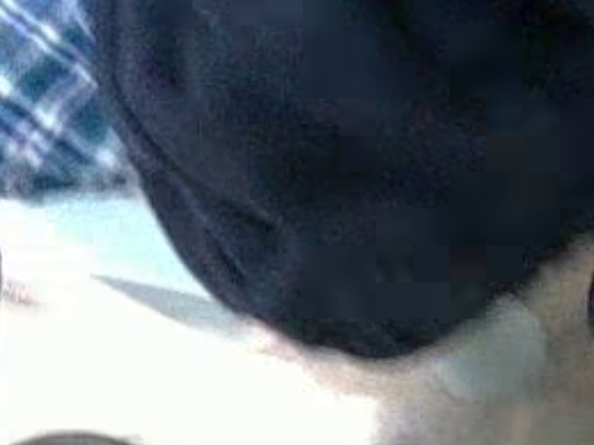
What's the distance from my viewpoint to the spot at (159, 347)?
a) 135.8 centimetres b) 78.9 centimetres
b
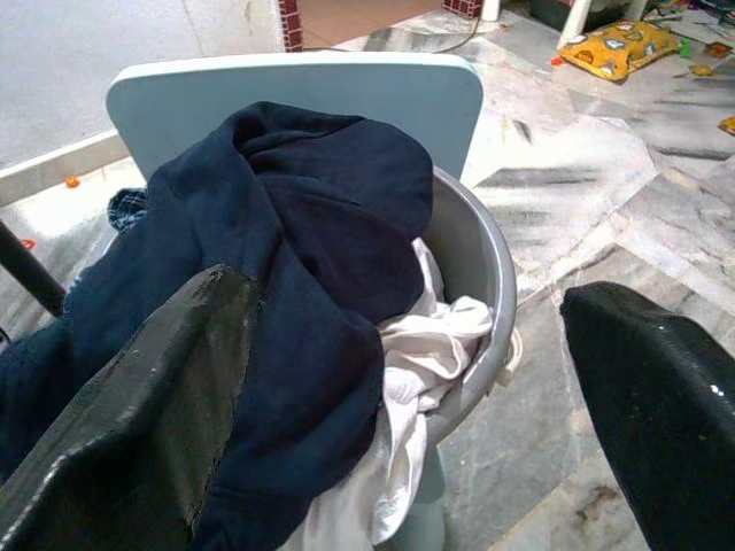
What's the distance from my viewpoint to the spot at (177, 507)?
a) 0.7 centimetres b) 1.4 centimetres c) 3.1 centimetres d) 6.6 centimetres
d
